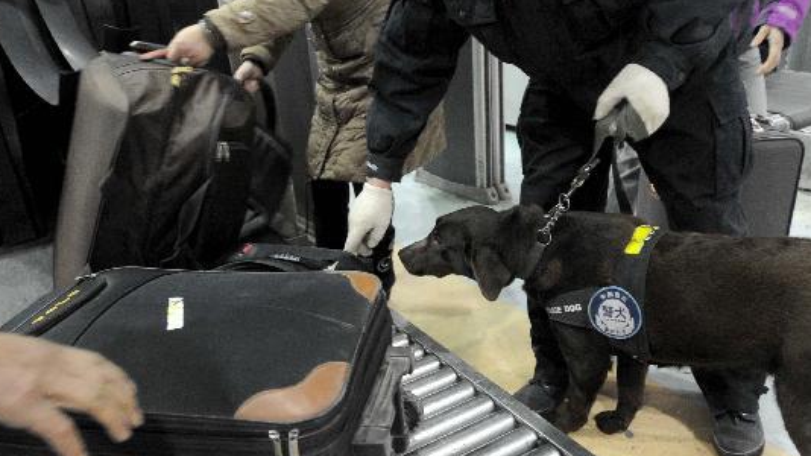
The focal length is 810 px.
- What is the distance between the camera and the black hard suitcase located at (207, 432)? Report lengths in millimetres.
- Roughly 905 millimetres.
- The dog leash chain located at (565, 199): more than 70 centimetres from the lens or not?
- Yes
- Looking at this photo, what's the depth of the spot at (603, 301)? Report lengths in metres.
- Roughly 1.355 metres.
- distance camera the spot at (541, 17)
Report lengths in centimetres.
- I'd estimate 134.9 centimetres.
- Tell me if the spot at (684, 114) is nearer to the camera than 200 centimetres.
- Yes
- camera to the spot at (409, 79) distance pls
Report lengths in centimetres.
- 154.7 centimetres, roughly.
